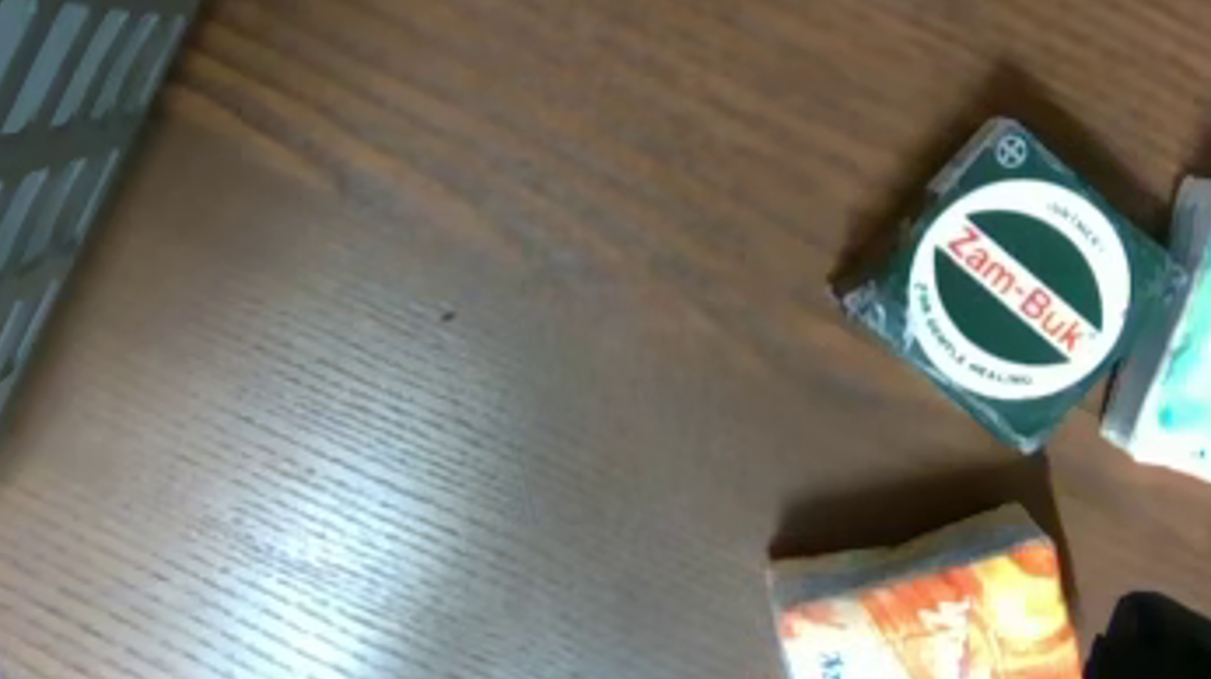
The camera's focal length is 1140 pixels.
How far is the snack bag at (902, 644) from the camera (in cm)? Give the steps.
True size ≈ 7.2 cm
Edge pixels: (790, 671), (1066, 605)
Apparent size = √((1066 - 790)² + (671 - 605)²) = 284 px
Depth = focal length · true size / apparent size = 1140 · 7.2 / 284 = 28.9 cm
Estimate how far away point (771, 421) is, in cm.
32.0
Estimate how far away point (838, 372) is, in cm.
31.8
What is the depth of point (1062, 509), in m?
0.317
